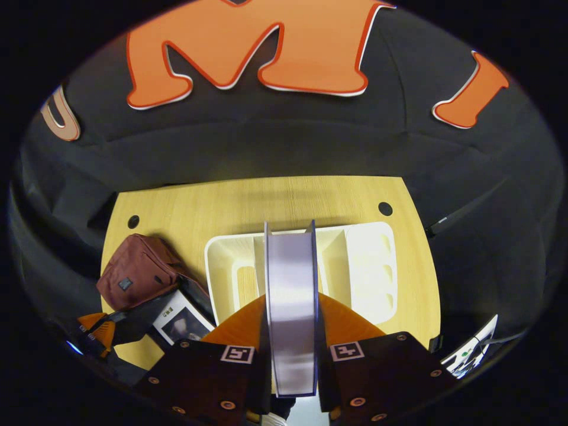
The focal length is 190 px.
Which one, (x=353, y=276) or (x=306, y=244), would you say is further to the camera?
(x=353, y=276)

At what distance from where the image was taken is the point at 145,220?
1.651ft

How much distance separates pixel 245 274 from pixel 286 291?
0.371 m

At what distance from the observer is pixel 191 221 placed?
0.516 metres

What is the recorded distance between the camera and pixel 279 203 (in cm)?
56.4

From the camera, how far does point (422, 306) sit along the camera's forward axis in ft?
1.360

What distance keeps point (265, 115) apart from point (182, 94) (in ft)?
0.474

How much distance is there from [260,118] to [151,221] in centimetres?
49.2

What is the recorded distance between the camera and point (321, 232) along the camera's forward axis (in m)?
0.328

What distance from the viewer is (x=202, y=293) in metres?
0.372

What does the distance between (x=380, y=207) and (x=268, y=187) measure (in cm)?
37.6

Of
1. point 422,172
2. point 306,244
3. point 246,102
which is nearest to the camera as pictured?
point 306,244

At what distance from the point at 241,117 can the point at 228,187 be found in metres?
0.337

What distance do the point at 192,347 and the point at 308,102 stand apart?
337 millimetres

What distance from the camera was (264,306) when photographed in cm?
11.7

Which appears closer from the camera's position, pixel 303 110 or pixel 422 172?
pixel 303 110

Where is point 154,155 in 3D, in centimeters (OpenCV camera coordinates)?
(-30.2, -15.4, 34.9)

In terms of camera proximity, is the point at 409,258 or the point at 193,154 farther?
the point at 409,258

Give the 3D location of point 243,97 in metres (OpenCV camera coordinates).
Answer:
(-0.060, -0.196, 0.228)

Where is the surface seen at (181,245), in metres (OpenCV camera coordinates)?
(-0.292, 0.102, 0.476)

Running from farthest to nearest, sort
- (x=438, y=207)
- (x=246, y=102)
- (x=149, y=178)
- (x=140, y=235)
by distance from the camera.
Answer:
(x=438, y=207), (x=149, y=178), (x=140, y=235), (x=246, y=102)

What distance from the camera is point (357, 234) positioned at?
1.072 ft

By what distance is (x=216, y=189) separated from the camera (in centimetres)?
57.6
